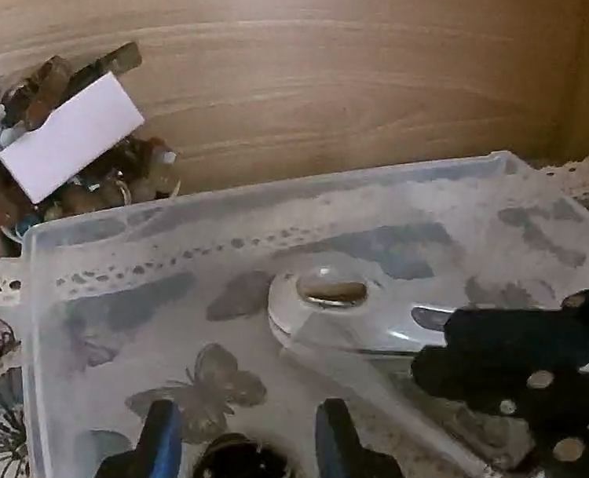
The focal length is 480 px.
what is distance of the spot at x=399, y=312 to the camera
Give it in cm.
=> Maybe 20.8 centimeters.
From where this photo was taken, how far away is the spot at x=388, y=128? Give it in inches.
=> Estimated at 15.1 inches.
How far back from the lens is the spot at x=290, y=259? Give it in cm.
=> The camera is 27.5 centimeters from the spot at x=290, y=259.
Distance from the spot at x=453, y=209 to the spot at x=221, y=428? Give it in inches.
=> That's roughly 9.1 inches.
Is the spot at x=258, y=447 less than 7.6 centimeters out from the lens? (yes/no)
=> No.
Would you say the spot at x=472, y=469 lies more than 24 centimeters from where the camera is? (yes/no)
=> No.
